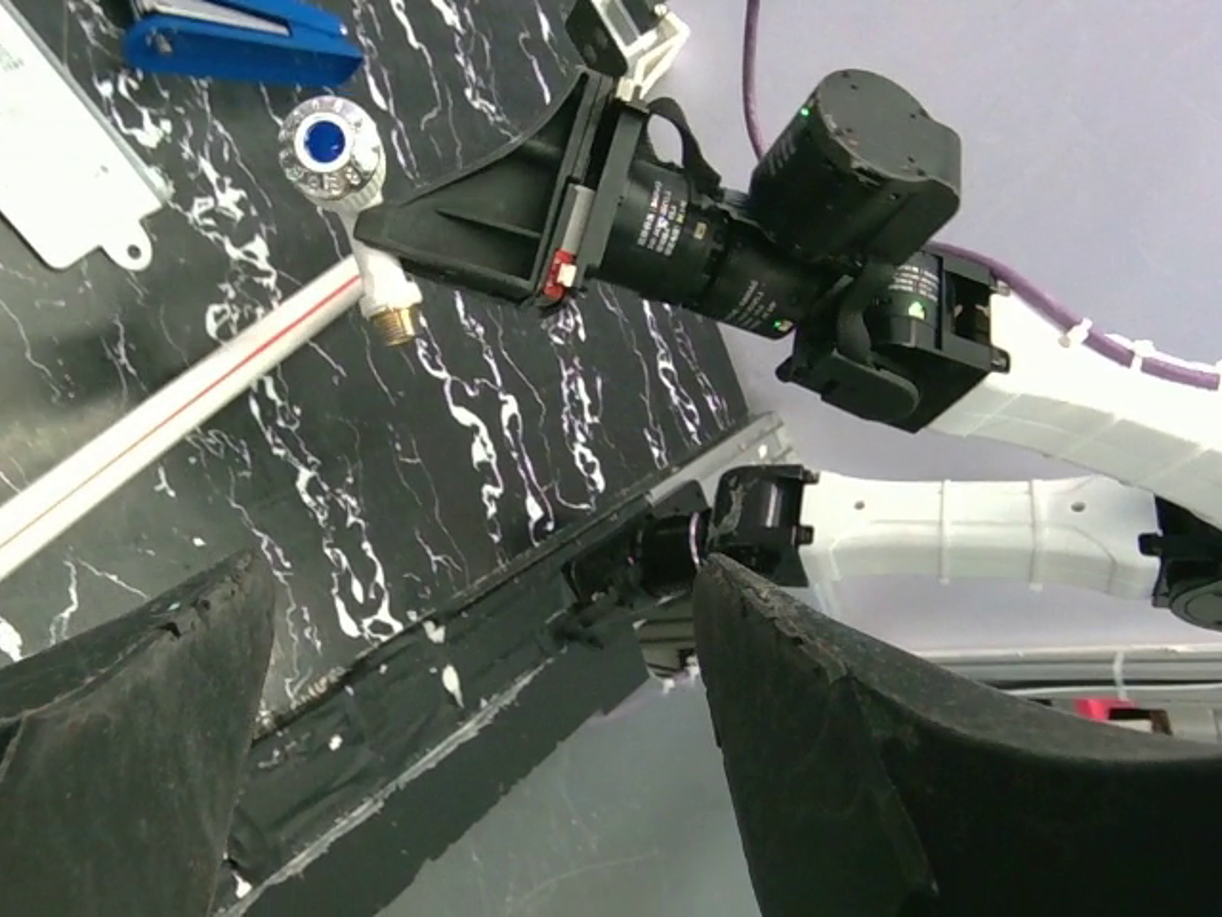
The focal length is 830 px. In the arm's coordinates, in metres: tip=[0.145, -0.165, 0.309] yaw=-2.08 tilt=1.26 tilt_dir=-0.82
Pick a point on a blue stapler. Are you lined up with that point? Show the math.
Blue stapler: at (224, 39)
Spot straight below the gripper: (13, 631)
Offset right in the image ≈ 0.053 m
Offset up in the image ≈ 0.327 m
Image right, in the arm's axes = (cos(yaw), sin(yaw)) = (cos(-2.08), sin(-2.08)) = (-0.487, -0.873)
Image up, in the arm's axes = (-sin(yaw), cos(yaw)) = (0.873, -0.487)
Move = offset right × image right + offset up × image up = 0.053 × (-0.487, -0.873) + 0.327 × (0.873, -0.487) = (0.260, -0.206) m
Goal = tip + move = (0.145, -0.165) + (0.260, -0.206) = (0.405, -0.371) m
Distance to move = √(0.260² + (-0.206)²) = 0.332 m
Lined up (within 0.02 m)? 0.332 ≥ 0.02, so no
